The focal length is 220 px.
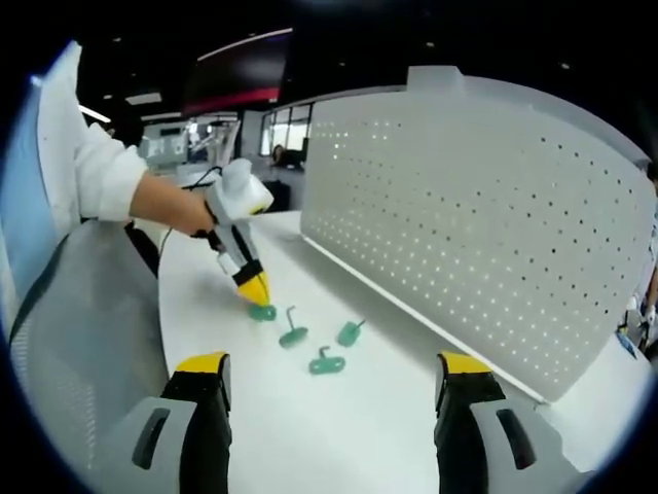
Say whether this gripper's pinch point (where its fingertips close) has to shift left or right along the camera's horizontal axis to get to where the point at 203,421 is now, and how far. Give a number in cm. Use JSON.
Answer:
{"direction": "left", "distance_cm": 5.7}

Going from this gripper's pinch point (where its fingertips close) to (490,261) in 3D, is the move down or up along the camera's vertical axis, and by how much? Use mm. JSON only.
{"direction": "up", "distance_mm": 46}

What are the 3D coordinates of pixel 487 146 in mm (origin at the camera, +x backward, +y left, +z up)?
(-206, -204, 143)

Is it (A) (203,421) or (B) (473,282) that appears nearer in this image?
(A) (203,421)

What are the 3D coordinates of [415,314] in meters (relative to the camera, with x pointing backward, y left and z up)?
(-0.354, -0.146, -0.104)

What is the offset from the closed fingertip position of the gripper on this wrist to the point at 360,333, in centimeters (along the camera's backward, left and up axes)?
(-18.2, -3.0, -6.2)

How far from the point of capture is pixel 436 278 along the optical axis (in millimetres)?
314

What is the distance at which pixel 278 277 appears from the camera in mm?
415

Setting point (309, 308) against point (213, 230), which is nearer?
point (213, 230)

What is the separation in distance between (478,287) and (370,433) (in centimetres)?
23.7

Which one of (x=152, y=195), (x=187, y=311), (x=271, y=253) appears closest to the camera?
(x=152, y=195)

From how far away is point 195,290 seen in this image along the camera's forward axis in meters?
0.331

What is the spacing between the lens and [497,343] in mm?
238

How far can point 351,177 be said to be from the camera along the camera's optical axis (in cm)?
41.8

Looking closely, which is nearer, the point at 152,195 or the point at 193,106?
the point at 152,195

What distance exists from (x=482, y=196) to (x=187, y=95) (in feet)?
3.928

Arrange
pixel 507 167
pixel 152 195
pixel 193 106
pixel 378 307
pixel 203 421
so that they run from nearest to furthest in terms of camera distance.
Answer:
pixel 203 421 < pixel 507 167 < pixel 152 195 < pixel 378 307 < pixel 193 106

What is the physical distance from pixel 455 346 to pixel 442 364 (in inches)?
10.45

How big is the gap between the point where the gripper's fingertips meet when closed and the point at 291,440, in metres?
0.139

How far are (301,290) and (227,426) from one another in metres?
0.323

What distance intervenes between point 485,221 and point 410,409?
254 mm

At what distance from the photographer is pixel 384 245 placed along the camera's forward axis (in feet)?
1.269

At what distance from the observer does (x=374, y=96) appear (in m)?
0.322

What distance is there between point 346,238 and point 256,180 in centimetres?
24.1

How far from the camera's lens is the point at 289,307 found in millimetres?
343

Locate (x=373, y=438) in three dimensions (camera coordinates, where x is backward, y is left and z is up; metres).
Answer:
(-0.162, -0.042, -0.189)

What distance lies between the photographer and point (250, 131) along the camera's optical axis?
414.1cm
